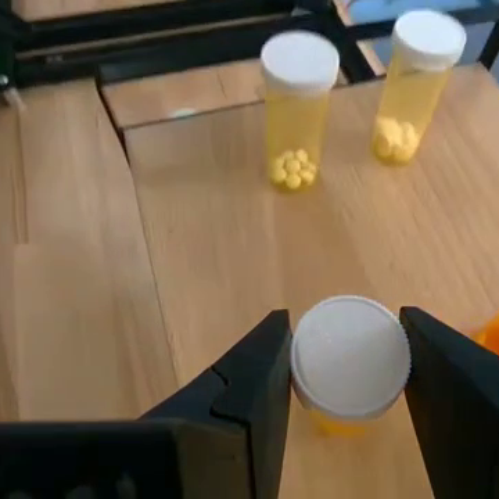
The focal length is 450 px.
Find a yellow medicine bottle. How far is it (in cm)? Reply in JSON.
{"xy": [429, 33], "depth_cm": 16.2}
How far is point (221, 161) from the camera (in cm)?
20.2
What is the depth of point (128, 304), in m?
0.319
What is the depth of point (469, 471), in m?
0.069
